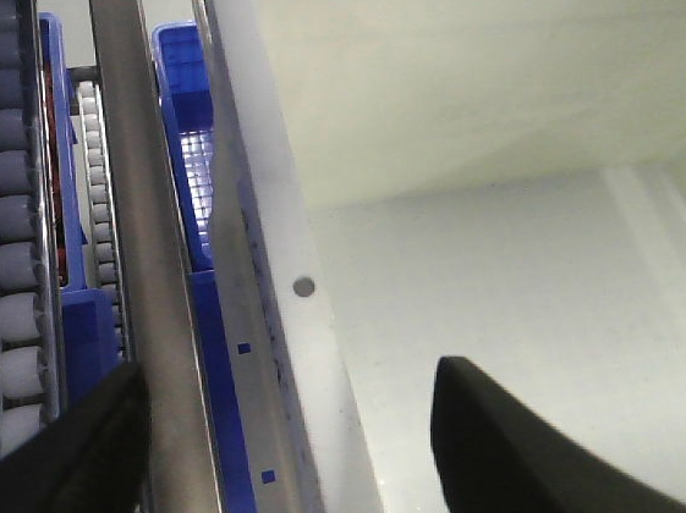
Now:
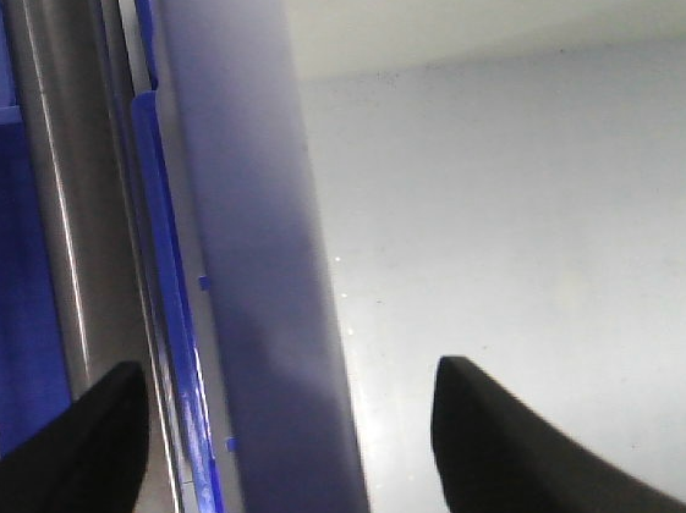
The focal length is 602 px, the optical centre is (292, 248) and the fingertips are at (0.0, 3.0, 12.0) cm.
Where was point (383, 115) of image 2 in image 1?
[366, 231]
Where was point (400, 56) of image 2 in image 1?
[371, 188]
